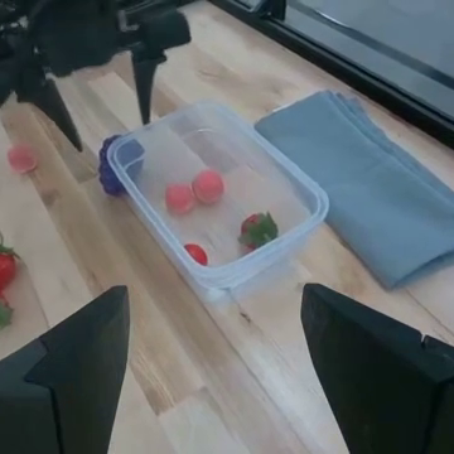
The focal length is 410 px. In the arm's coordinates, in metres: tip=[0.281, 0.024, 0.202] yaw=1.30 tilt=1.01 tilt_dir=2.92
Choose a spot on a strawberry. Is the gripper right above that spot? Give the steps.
Strawberry: at (255, 230)
Spot straight below the gripper: (220, 446)
Error right in the image ~ 0.041 m
Error up in the image ~ 0.167 m
Image right, in the arm's axes = (cos(yaw), sin(yaw)) = (cos(1.30), sin(1.30)) = (0.267, 0.964)
Image up, in the arm's axes = (-sin(yaw), cos(yaw)) = (-0.964, 0.267)
Move = error right * image right + error up * image up = 0.041 * (0.267, 0.964) + 0.167 * (-0.964, 0.267) = (-0.150, 0.084) m
Target = tip + move = (0.281, 0.024) + (-0.150, 0.084) = (0.131, 0.108) m
Length of the move = sqrt((-0.150)**2 + 0.084**2) = 0.172 m
Lined up (within 0.02 m)? 0.172 >= 0.02, so no
